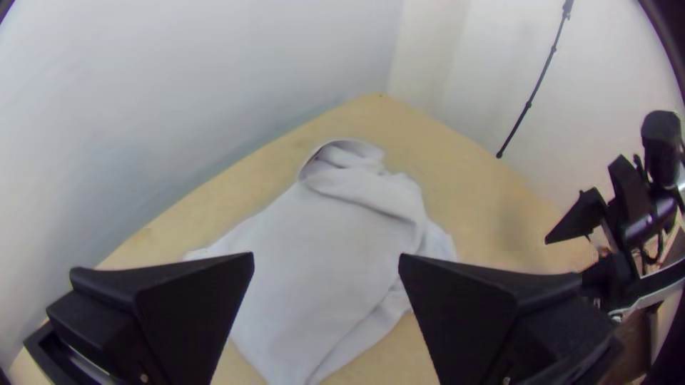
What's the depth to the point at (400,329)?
Roughly 24.4 centimetres.
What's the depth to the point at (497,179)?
Roughly 41.8 centimetres.
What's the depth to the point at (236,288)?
Roughly 8.8 centimetres.
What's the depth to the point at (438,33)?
Roughly 94.6 centimetres.
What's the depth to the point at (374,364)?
Roughly 21.7 centimetres.
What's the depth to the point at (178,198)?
Roughly 45.6 centimetres.
